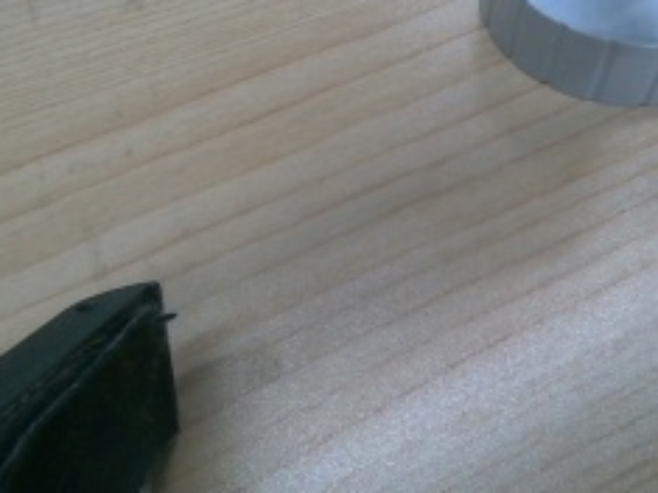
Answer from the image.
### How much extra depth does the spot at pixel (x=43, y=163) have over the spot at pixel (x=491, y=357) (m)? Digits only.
0.029

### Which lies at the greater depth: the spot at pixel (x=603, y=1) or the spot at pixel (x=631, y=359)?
spot at pixel (x=603, y=1)

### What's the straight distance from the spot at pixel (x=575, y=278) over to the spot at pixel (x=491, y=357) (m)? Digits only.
0.021

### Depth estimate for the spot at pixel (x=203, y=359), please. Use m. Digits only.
0.101

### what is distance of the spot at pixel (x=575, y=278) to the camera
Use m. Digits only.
0.100

